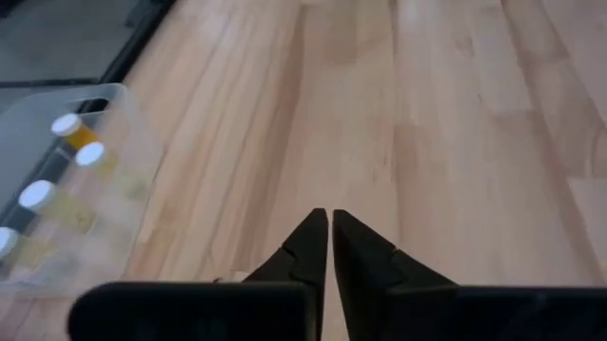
Input: The spot at pixel 211,246 — depth? A rough figure will do. Tell me briefly.
Output: About 11 inches.
Input: Find the distance between the spot at pixel 447,154 and the camera. A rough figure will do. Tell me briefly.
Output: Approximately 11 inches.
Input: Camera-wise, the spot at pixel 77,133 or the spot at pixel 537,133, which is closer? Answer in a sentence.
Output: The spot at pixel 537,133 is closer to the camera.
Input: Find the distance between the spot at pixel 465,194 and the camera. A rough figure will do. Answer in a sentence.
Output: Its depth is about 10 inches.
Input: please estimate depth for the spot at pixel 164,36
A rough figure will do. Answer in a sentence.
Output: I'd estimate 19 inches.
